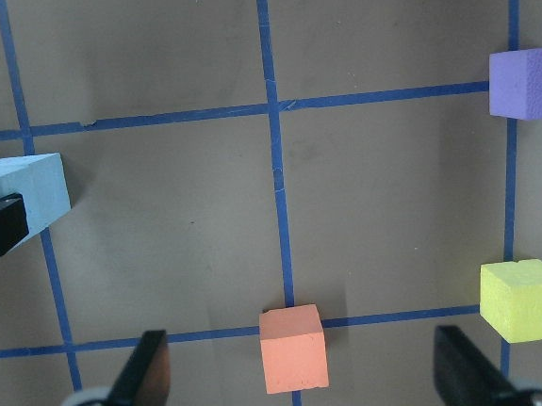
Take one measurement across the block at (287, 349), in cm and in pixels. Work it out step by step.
Physical size ≈ 6.0 cm
Opposite edges: (262, 352), (324, 345)
Apparent size = √((324 - 262)² + (352 - 345)²) = 62 px
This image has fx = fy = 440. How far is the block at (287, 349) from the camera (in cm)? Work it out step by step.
Depth = focal length × physical size / apparent size = 440 × 6.0 / 62 = 42.6 cm
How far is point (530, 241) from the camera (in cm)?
46.5
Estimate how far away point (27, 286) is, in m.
0.467
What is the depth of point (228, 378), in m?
0.494
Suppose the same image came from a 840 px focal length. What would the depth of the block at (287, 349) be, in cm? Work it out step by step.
Depth = focal length × physical size / apparent size = 840 × 6.0 / 62 = 81.3 cm
